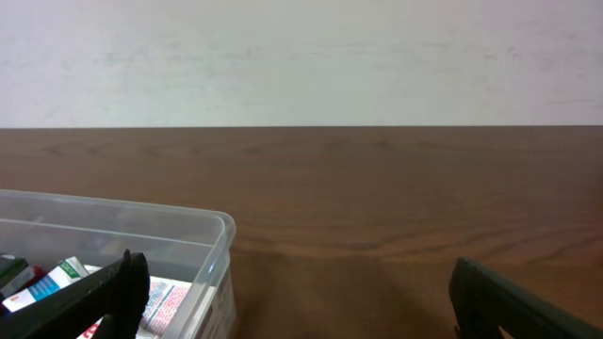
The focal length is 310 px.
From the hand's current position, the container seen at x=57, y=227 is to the left.
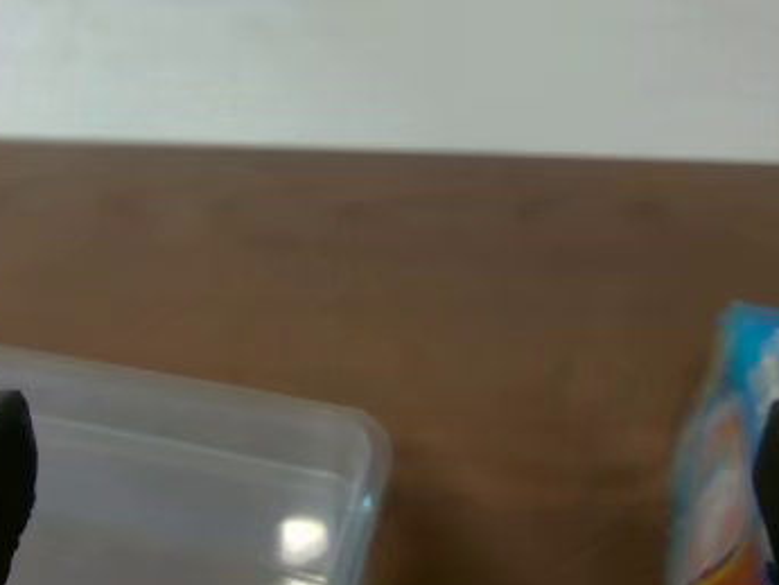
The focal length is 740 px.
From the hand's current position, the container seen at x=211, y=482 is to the left.
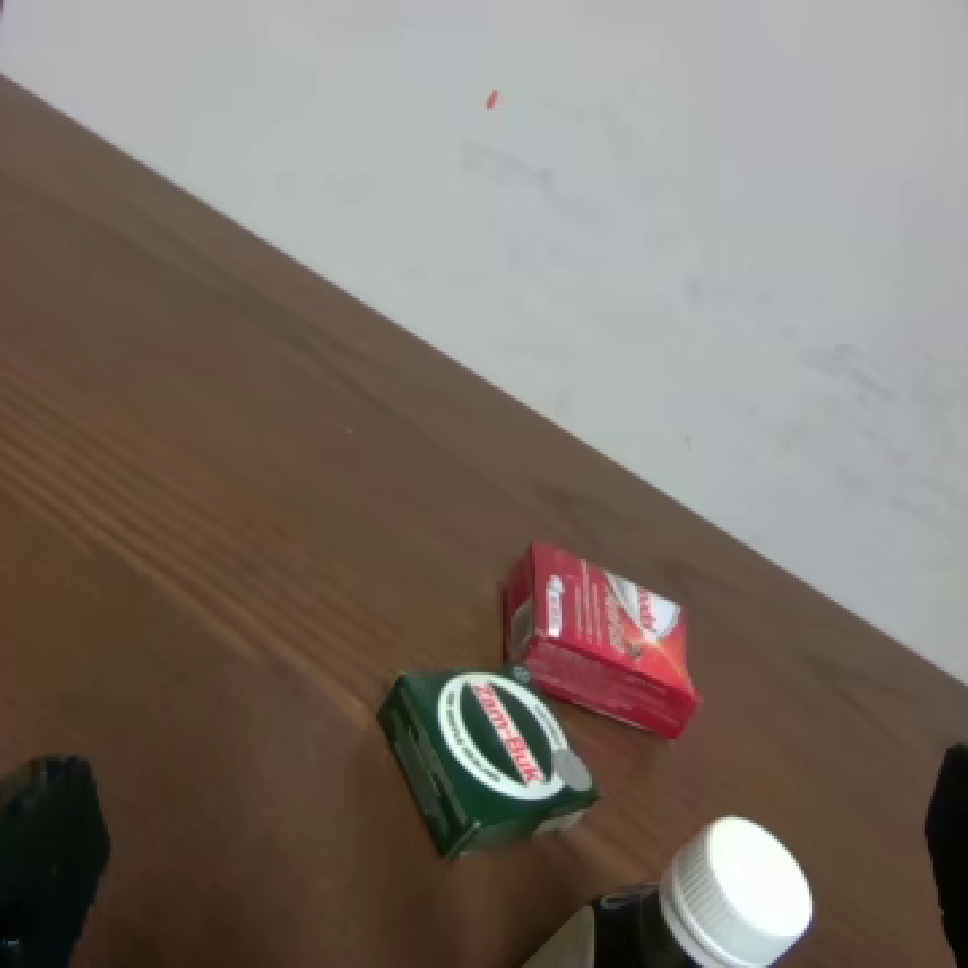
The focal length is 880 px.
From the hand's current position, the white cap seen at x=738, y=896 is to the right.
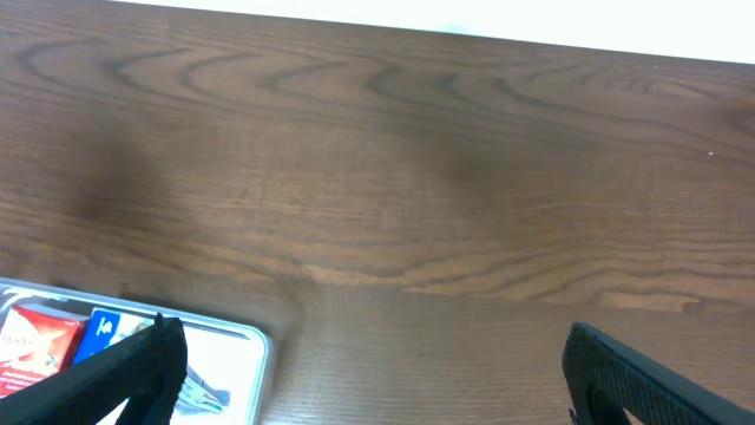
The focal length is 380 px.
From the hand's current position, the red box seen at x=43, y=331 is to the left.
